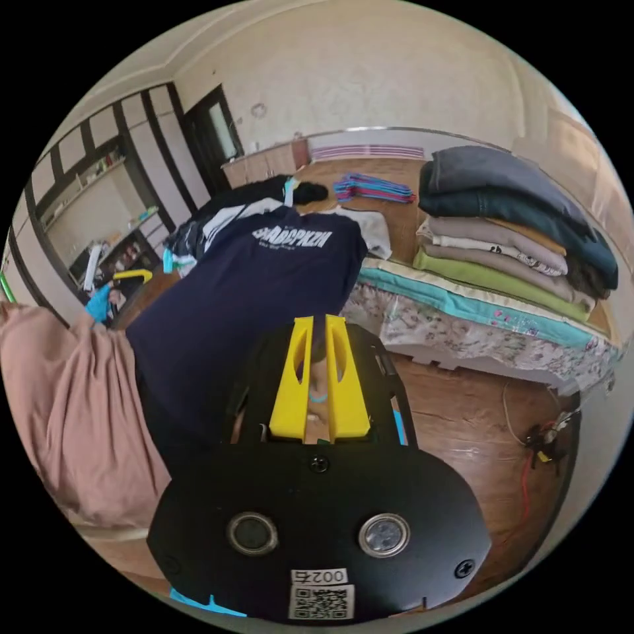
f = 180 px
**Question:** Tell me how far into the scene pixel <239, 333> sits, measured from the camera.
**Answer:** around 0.306 metres

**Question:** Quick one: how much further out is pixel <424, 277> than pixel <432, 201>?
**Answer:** around 0.144 metres

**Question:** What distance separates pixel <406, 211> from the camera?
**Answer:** around 0.605 metres

